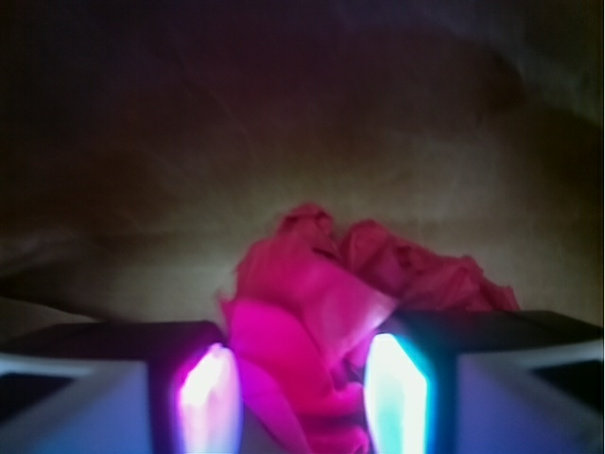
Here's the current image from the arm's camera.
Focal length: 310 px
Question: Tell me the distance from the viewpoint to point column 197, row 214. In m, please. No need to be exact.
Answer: 0.09 m

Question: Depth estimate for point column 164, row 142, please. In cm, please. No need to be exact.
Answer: 9 cm

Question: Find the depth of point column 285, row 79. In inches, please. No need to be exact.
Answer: 3 in

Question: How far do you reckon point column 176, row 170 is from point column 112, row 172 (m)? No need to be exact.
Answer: 0.02 m

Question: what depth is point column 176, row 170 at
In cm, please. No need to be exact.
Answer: 9 cm

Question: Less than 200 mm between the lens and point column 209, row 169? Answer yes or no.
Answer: Yes

